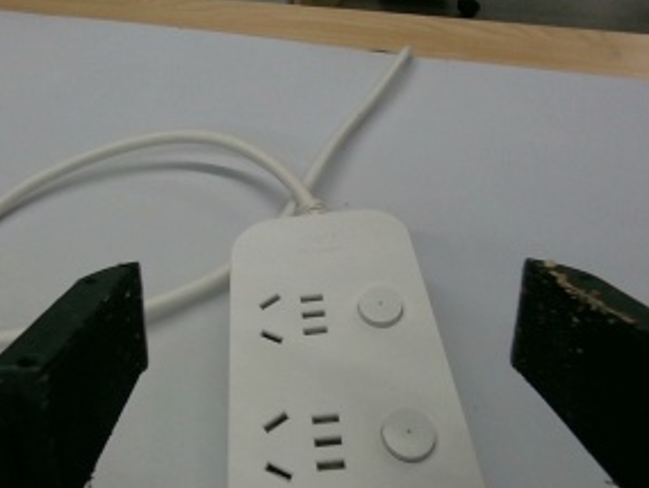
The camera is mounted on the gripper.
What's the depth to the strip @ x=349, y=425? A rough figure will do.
14 cm
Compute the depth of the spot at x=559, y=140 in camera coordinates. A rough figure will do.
26 cm
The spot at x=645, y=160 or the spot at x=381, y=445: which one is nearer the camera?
the spot at x=381, y=445
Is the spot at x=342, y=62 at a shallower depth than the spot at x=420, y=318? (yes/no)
no
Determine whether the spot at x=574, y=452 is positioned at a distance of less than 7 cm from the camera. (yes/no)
no
